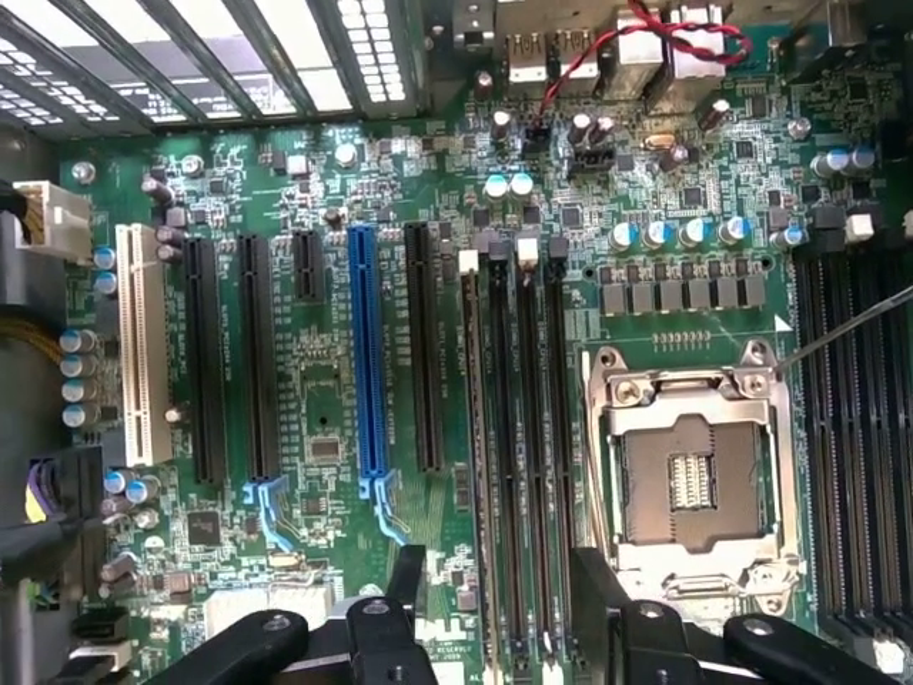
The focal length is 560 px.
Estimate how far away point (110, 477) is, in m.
0.20
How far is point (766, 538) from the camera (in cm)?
20.4
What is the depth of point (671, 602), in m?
0.20
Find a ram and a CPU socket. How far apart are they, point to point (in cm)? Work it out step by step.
Ram: pixel (481, 471), depth ≈ 20.6 cm
CPU socket: pixel (692, 478), depth ≈ 20.6 cm
Difference across the image ≈ 7.8 cm
Depth difference = 20.6 − 20.6 = 0.0 cm
Total distance = √(difference across the image² + depth difference²) = √(7.8² + 0.0²) = 7.8 cm
